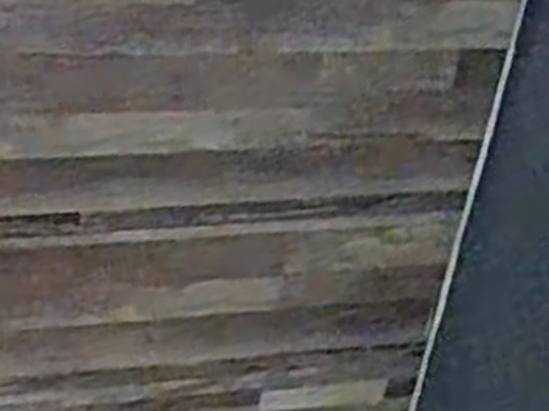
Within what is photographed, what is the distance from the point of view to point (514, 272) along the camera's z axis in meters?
1.589

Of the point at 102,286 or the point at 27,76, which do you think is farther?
the point at 102,286

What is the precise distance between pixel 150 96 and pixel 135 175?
12.9cm

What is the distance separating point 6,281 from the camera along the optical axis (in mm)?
1473

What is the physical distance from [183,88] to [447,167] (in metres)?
0.442

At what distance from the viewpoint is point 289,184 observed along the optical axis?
5.126 feet

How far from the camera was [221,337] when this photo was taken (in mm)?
1690

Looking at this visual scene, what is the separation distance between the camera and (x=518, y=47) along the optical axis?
4.868 feet

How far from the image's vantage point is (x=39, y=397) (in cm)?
158.1

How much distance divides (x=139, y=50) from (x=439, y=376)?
2.648 feet

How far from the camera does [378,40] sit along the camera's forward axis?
4.781 feet

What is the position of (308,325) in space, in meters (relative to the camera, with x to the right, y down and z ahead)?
(0.054, 0.202, 1.745)

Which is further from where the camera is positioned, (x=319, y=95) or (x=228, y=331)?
(x=228, y=331)

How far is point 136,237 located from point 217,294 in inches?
6.88

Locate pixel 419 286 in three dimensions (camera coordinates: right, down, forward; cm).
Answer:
(23.6, 13.2, 171.9)

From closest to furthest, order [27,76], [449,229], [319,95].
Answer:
[27,76], [319,95], [449,229]

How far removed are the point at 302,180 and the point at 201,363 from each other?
0.371m

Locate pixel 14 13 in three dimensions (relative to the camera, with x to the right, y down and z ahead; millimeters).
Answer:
(-345, -255, 1298)

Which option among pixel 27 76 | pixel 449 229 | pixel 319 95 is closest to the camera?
pixel 27 76

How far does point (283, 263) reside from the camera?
1619 mm

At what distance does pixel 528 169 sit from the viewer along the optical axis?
1515mm

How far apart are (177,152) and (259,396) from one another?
1.665 ft
